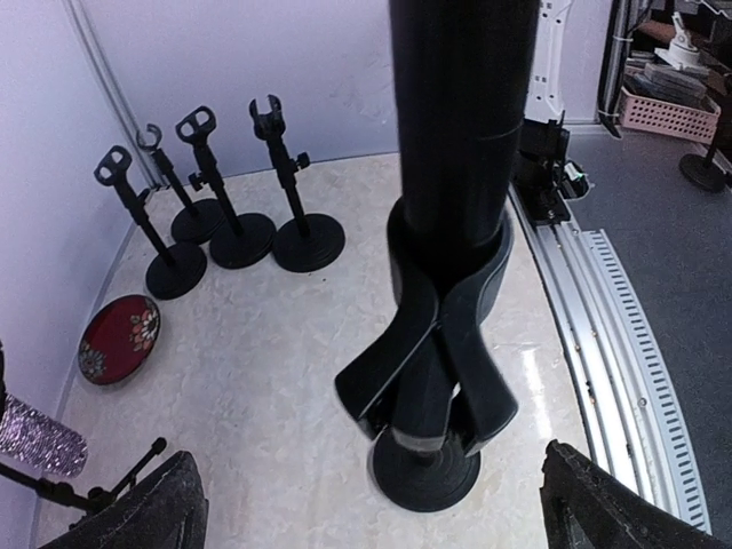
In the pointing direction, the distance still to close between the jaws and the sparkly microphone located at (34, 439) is 0.05 m.
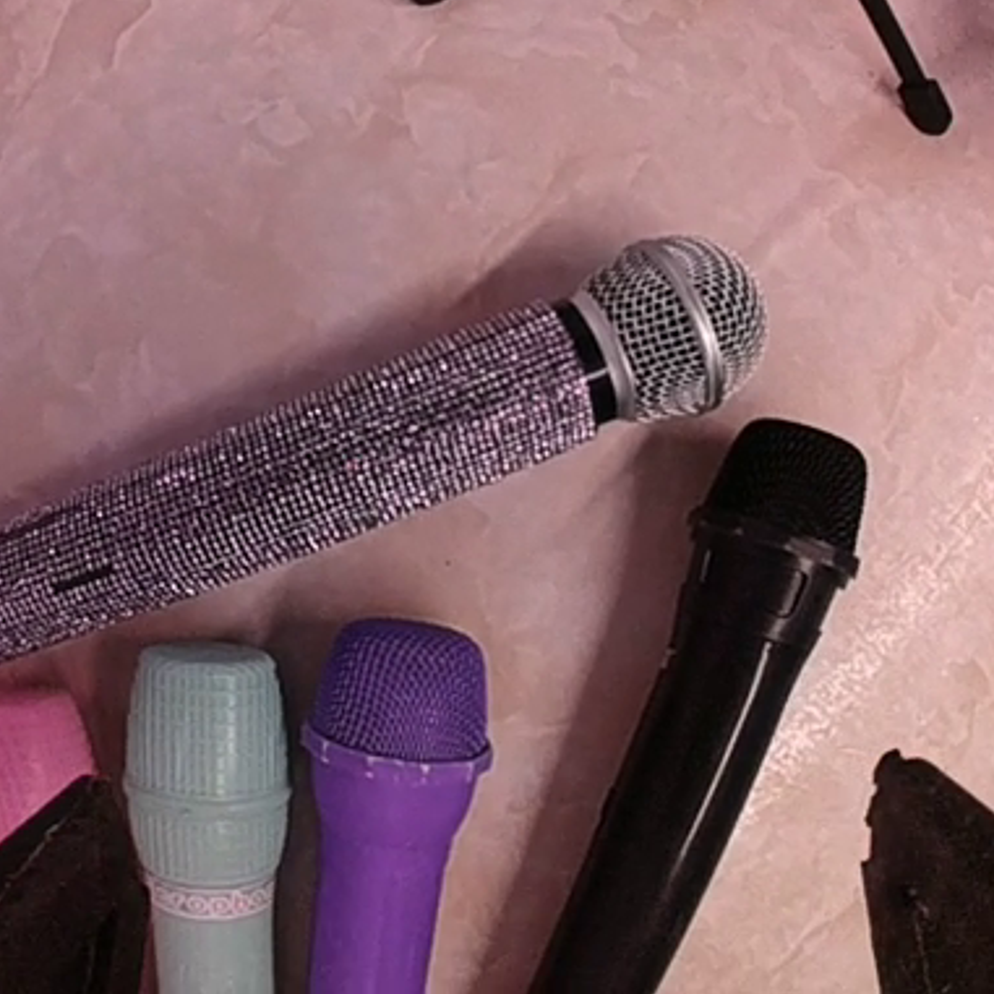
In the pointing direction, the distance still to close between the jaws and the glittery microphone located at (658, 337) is 0.15 m.
